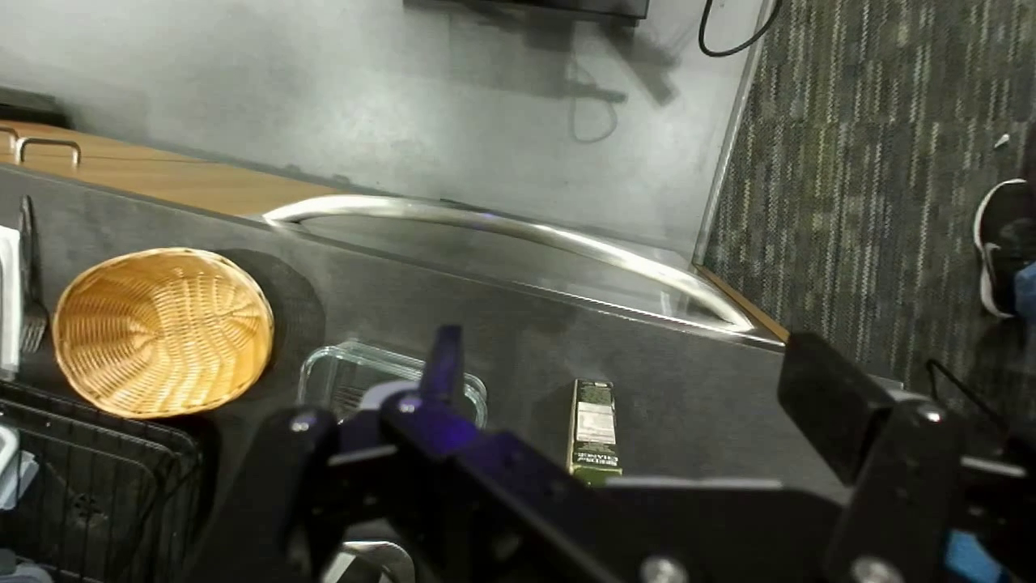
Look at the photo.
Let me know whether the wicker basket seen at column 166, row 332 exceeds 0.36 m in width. no
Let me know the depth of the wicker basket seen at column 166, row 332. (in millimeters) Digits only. 622
